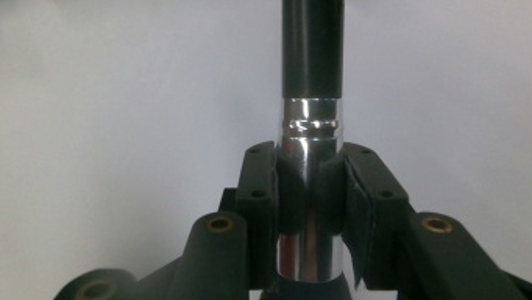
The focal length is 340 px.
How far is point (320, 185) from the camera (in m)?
0.08
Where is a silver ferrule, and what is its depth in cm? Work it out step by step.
Pixel: (311, 163)
Endpoints: (310, 99), (310, 282)
Apparent size = 282 - 99 = 183 px
True size ≈ 4.5 cm
Distance from the camera = focal length * true size / apparent size = 340 * 4.5 / 183 = 8.4 cm
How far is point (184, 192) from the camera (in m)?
0.20
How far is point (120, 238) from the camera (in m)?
0.19
